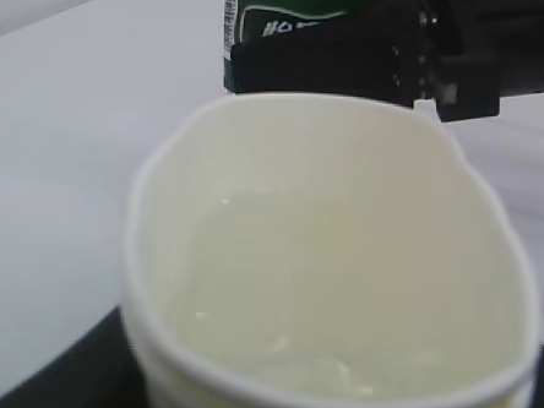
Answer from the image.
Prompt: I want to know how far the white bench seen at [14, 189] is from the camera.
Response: 314 mm

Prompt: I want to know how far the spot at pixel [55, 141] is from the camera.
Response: 355 mm

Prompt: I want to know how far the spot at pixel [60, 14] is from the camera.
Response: 542 mm

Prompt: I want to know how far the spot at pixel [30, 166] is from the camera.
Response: 333 mm

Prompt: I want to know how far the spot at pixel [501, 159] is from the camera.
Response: 374 mm

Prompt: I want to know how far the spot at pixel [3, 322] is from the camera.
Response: 242 mm

